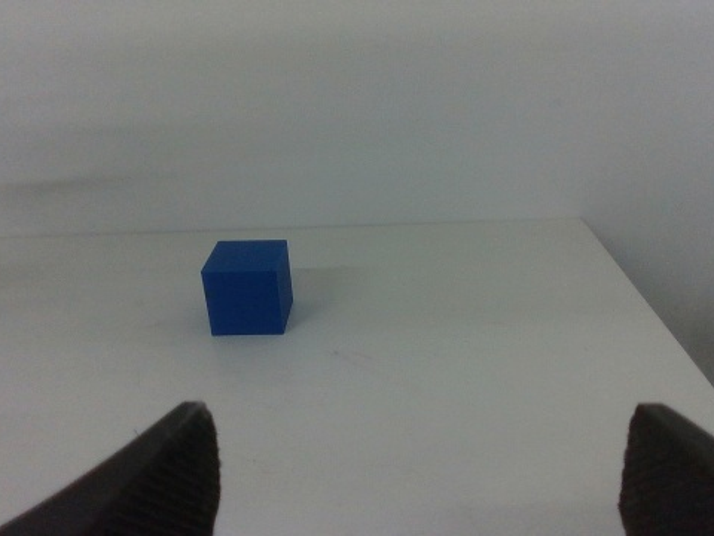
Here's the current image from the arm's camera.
**For the spot at pixel (63, 55) and the spot at pixel (113, 369), how much farther from the camera is the first (millimeters)?**
146 mm.

**For the spot at pixel (284, 209) and the spot at pixel (615, 268), how much farther from the camera is the first (millimeters)?**
109 mm.

**For the spot at pixel (557, 308) and the spot at pixel (287, 453), how much farther from the camera is the first (millimeters)?**
128 mm.

**Along the viewing direction, how far away is the spot at pixel (624, 359) (millimeters)?**
425 mm.

**I want to know how far the spot at pixel (287, 453) is from the spot at pixel (557, 308). Give it in millimeters.**
235 mm.

